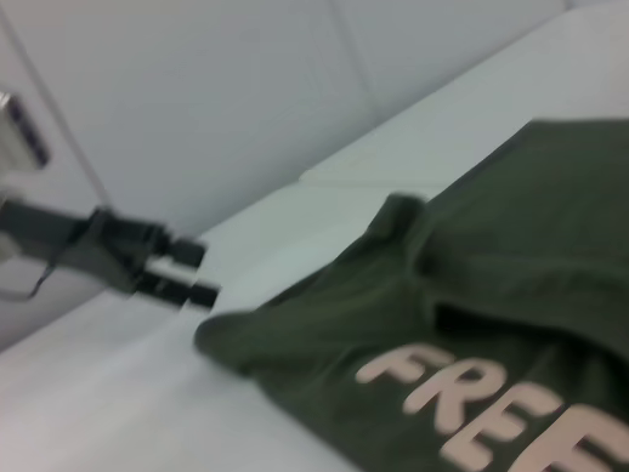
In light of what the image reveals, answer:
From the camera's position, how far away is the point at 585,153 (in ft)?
2.044

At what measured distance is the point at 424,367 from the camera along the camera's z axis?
419 mm

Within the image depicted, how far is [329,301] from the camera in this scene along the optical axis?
54.7 centimetres

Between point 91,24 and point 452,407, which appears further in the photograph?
point 91,24

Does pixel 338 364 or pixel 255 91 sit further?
pixel 255 91

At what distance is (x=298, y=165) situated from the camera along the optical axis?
1001 mm

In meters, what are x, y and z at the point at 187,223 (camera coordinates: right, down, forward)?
(-0.162, -0.016, 0.936)

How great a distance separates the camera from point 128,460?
46.4cm

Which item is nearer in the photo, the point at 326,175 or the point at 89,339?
the point at 89,339

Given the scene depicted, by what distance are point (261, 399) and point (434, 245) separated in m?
0.186

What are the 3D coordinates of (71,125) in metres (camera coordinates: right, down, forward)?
(-0.282, -0.128, 0.851)

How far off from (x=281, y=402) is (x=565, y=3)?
0.970 metres

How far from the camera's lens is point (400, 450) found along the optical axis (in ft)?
1.185

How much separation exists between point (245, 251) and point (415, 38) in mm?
480

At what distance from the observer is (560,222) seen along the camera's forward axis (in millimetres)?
526

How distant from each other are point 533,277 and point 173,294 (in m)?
0.271

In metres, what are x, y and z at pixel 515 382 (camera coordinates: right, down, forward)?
(0.101, 0.074, 0.372)

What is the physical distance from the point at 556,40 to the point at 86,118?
653 mm

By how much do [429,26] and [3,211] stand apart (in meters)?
0.722

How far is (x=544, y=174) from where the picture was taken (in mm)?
617

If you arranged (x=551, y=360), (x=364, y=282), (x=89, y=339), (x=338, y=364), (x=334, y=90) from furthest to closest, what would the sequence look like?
1. (x=334, y=90)
2. (x=89, y=339)
3. (x=364, y=282)
4. (x=338, y=364)
5. (x=551, y=360)

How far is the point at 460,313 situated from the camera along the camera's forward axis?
426 millimetres

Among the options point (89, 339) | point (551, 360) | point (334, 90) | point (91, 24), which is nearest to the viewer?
point (551, 360)
